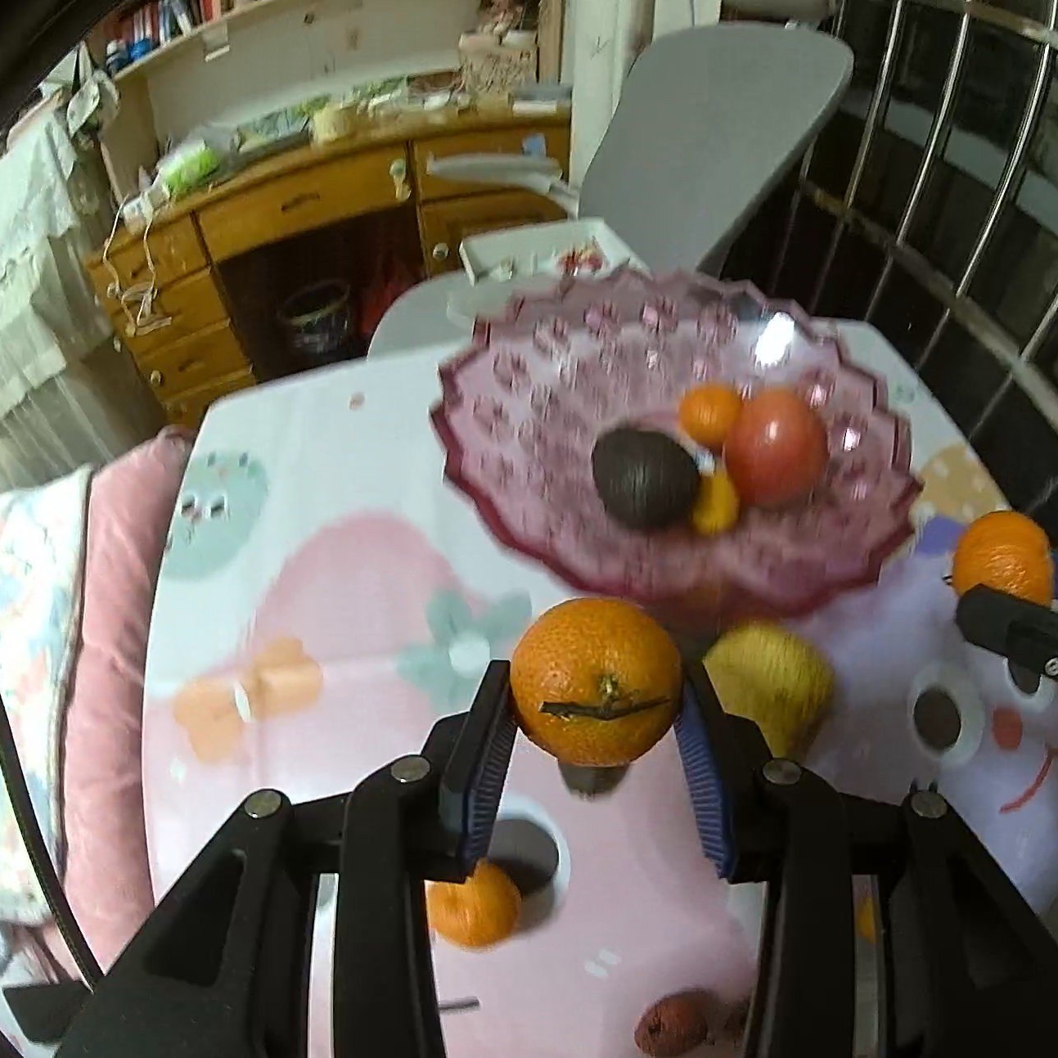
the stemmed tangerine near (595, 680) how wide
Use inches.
My estimate is 1.5 in.
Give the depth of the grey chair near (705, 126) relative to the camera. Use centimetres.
43.5 cm or so.
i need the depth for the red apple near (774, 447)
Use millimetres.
It's 246 mm away.
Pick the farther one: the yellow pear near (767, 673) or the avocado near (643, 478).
The avocado is further.
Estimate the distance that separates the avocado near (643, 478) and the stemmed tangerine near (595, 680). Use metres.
Straight line: 0.158 m.
